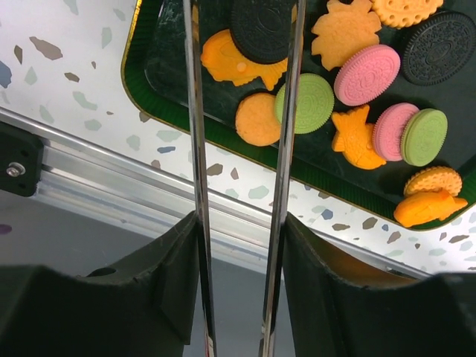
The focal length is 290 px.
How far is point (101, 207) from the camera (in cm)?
29.4
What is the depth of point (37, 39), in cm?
20.0
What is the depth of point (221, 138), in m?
0.229
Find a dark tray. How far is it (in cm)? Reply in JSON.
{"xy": [154, 70], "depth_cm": 21.0}
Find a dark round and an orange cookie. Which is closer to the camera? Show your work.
Dark round: at (439, 47), depth ≈ 18.7 cm
Orange cookie: at (258, 128), depth ≈ 22.8 cm
Compare the depths: 18.7 < 22.8
Closer: dark round
